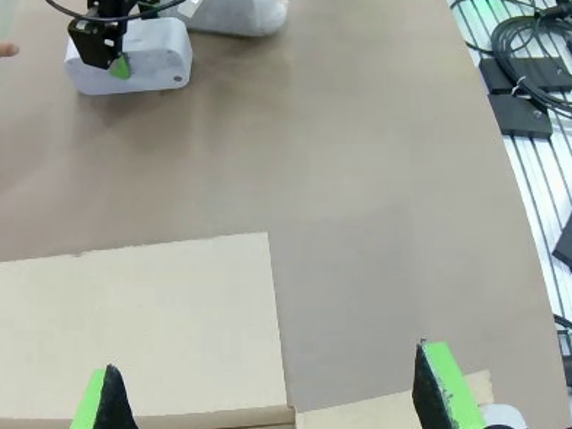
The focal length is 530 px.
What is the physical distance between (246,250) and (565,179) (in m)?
0.528

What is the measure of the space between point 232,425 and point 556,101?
2.075 feet

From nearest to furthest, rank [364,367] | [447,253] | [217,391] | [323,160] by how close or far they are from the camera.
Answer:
1. [217,391]
2. [364,367]
3. [447,253]
4. [323,160]

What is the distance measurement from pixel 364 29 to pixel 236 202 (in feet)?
0.897

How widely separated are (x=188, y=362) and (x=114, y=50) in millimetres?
308

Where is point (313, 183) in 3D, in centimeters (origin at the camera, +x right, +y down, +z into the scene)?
(2.7, -3.0, 51.5)

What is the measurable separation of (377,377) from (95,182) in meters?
0.342

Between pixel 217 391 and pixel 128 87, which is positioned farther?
pixel 128 87

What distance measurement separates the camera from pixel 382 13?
2.024 ft

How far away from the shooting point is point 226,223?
500mm

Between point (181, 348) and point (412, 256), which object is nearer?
point (181, 348)

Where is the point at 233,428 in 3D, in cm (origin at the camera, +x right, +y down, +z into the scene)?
(-4.1, 17.4, 40.2)

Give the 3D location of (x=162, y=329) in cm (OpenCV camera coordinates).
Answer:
(-8.2, 7.7, 33.9)

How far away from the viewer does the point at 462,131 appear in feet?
1.761

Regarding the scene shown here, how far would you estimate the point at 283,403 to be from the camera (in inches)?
12.52

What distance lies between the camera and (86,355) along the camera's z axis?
0.333 metres

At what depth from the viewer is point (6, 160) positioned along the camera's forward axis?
54.6cm

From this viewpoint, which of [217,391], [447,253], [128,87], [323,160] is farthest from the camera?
[128,87]

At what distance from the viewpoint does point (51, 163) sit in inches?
21.26

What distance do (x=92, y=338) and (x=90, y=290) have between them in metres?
0.035

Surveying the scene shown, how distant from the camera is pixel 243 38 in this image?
606 mm

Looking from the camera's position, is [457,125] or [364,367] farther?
[457,125]

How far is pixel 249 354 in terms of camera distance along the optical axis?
1.086 ft
